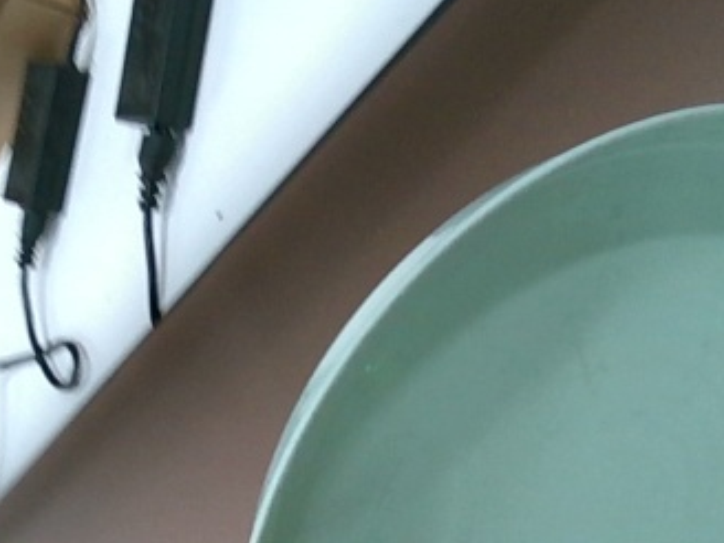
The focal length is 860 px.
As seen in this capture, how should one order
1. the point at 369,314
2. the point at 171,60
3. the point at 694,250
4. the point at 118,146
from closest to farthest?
1. the point at 369,314
2. the point at 694,250
3. the point at 171,60
4. the point at 118,146

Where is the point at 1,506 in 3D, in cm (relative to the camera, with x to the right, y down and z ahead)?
(-27.3, 17.8, 61.9)

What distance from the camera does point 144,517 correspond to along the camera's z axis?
0.507m

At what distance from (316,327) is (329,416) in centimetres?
29.1

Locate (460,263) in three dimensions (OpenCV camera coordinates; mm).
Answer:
(16, -1, 143)

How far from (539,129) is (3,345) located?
457 mm

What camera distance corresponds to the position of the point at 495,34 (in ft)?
1.264

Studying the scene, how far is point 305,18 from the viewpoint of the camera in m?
0.467

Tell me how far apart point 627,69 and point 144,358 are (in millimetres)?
326

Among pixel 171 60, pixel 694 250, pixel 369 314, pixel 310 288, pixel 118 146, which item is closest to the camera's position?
pixel 369 314

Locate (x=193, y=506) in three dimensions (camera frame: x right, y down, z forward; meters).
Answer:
(-0.097, 0.135, 0.480)

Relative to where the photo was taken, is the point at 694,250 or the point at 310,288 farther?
the point at 310,288

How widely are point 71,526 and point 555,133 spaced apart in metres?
0.407

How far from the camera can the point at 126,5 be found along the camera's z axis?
56.7 cm

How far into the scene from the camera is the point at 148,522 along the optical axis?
50.5 centimetres

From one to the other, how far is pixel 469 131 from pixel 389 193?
0.161 ft

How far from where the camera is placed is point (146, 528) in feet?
1.661

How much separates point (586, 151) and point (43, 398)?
0.536m

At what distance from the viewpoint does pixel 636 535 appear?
182 mm

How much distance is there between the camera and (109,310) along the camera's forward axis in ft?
1.819

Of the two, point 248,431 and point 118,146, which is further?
point 118,146

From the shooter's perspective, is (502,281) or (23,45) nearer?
(502,281)

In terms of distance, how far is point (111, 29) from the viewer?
576 mm
